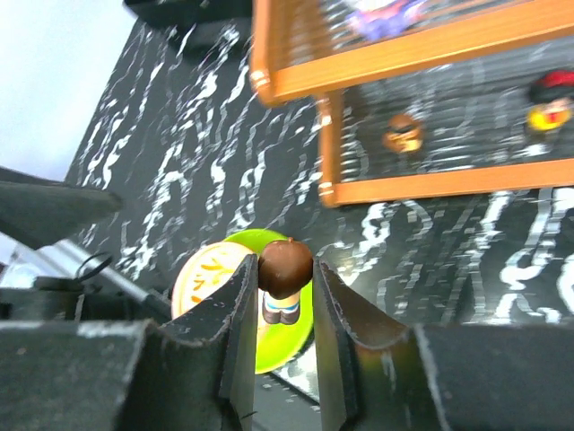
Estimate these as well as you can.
Measured from the camera, pixel column 259, row 231 is 38.8 cm away.
From the look of it, pixel column 376, row 135 is 37.0 cm from the camera.
Compared with pixel column 285, row 175, pixel column 95, row 246 is farther from the lens by 11.8 cm.
Between pixel column 221, row 94 and pixel column 276, row 37, the one that lies farther from the camera is pixel column 221, row 94.
Pixel column 326, row 224 is at a depth of 37.5 cm.
Pixel column 221, row 94 and pixel column 95, row 246 sit about 29.5 cm from each other.
